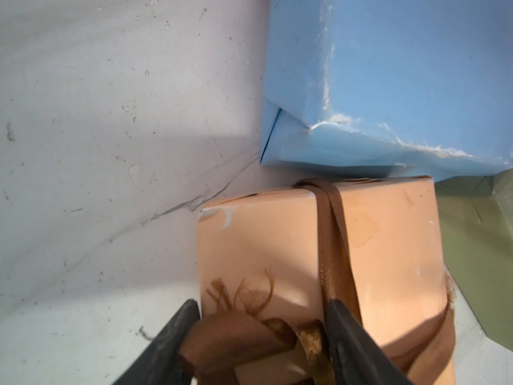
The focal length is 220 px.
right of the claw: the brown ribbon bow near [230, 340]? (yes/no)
No.
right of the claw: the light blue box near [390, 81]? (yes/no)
Yes.
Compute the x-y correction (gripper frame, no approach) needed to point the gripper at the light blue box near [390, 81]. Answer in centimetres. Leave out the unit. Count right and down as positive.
(5.5, -8.5)
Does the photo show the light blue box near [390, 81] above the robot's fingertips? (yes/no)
Yes.
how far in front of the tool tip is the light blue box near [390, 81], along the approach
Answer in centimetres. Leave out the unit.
4.4
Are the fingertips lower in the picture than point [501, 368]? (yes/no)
No.
